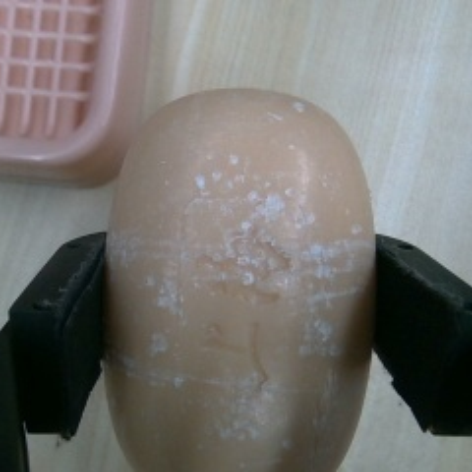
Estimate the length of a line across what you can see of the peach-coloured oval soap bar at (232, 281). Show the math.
Real size ~ 5.1 cm
Edges: (107, 281), (372, 281)
Size in pixels = 372 - 107 = 265 px
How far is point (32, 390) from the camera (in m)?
0.07
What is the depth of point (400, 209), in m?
0.15
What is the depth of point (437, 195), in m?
0.15
